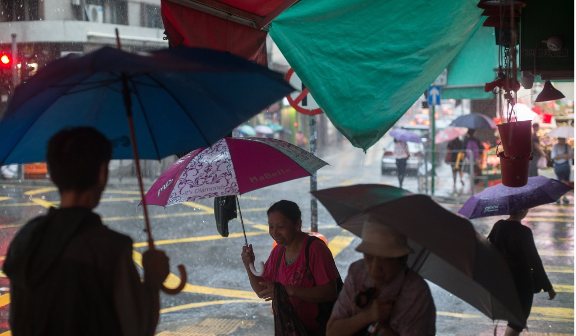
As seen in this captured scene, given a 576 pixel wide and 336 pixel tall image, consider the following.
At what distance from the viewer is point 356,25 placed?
405cm

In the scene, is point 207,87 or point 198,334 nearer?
point 207,87

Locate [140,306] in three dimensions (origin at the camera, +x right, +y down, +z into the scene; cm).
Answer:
(-53, 50, 190)

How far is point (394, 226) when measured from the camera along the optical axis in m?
2.04

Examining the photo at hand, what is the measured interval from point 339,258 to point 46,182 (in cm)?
1550

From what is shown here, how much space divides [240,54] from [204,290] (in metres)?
4.47

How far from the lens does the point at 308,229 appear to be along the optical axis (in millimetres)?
11172

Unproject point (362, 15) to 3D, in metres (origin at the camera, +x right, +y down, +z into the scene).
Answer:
(0.56, -1.16, 4.01)

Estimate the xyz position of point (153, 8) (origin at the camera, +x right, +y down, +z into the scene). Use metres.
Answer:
(-6.61, -7.83, 25.95)

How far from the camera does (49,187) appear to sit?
63.0 ft

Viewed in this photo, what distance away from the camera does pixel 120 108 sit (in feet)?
8.39

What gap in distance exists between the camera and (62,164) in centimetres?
190

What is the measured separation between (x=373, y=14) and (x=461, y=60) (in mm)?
6193

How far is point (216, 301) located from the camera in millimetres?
7098

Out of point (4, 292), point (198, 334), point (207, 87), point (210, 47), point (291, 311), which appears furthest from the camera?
point (4, 292)

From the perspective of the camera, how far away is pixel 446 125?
48.0 metres

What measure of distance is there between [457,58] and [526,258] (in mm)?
6235

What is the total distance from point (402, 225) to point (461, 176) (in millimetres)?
16143

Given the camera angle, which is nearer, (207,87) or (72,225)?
(72,225)

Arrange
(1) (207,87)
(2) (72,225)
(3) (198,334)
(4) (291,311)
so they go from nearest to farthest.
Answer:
(2) (72,225), (1) (207,87), (4) (291,311), (3) (198,334)

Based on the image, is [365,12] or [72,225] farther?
[365,12]

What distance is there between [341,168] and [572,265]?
19958mm

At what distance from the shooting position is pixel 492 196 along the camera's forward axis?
162 inches
